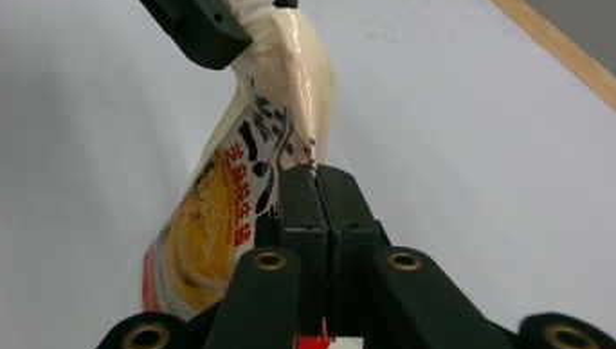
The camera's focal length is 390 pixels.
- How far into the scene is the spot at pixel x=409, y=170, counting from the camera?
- around 28.7 cm
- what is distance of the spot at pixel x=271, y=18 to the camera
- around 10.3 cm
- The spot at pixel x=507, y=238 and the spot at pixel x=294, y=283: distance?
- around 24.5 cm
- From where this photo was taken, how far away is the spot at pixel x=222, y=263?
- around 13.3 cm
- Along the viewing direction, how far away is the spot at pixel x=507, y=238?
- around 26.8 cm
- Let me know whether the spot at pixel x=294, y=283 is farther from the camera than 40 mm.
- yep
